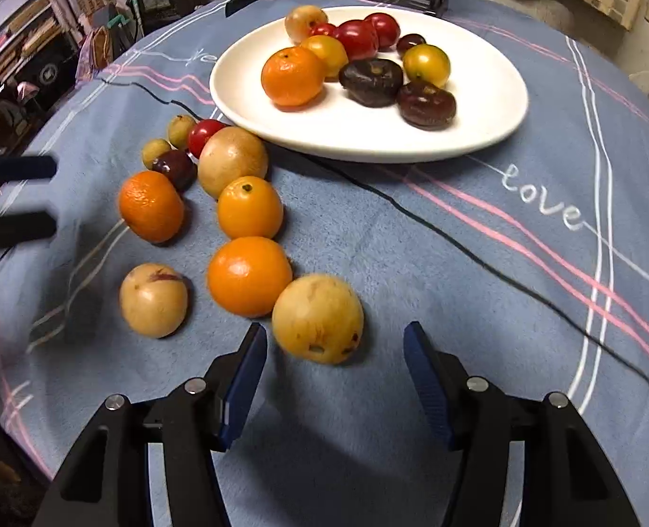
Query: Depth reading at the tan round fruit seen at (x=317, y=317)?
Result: approx. 10.7 centimetres
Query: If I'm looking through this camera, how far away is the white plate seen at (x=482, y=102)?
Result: approx. 17.5 centimetres
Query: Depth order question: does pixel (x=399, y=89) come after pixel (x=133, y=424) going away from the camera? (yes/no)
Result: yes
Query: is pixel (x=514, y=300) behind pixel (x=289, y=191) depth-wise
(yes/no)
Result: no
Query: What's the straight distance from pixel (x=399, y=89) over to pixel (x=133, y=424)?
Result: approx. 22.7 centimetres
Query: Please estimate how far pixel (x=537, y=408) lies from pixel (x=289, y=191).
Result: approx. 16.2 centimetres
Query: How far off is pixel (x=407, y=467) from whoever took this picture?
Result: approx. 10.4 centimetres
